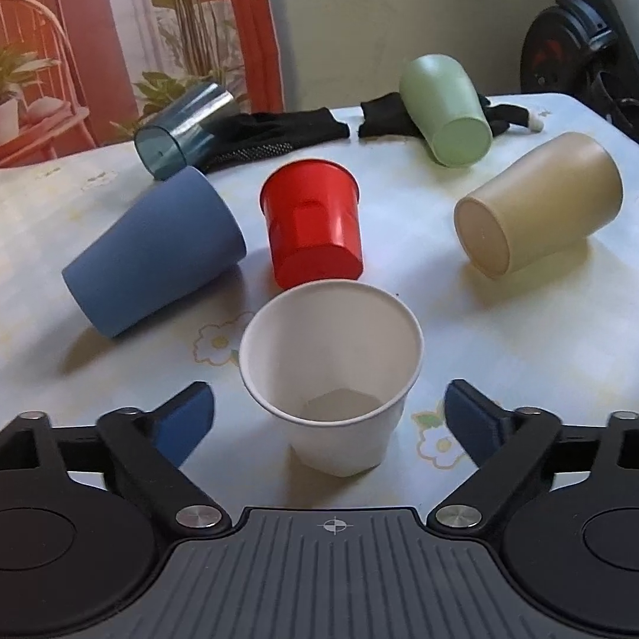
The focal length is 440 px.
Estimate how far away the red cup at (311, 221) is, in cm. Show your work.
Real span ≈ 5.2 cm
Edges: (267, 228), (358, 215)
Apparent span = √((358 - 267)² + (228 - 215)²) = 92 px
Distance = focal length × real span / apparent span = 440 × 5.2 / 92 = 24.9 cm
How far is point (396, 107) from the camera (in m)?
0.419
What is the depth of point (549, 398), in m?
0.195
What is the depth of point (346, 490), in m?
0.175
